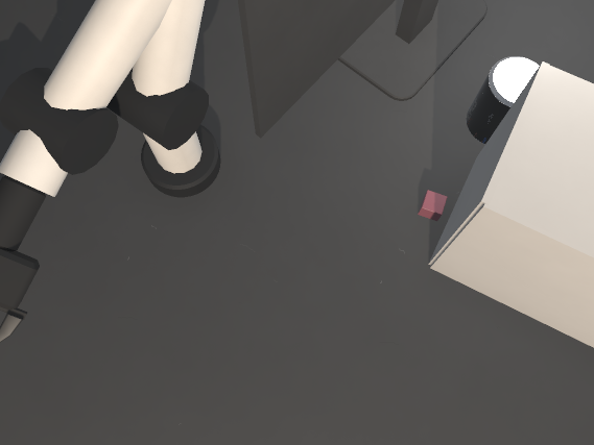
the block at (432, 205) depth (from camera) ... 750 mm
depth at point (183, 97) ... 598 mm
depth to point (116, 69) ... 548 mm
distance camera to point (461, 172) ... 794 mm
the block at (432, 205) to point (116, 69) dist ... 409 mm
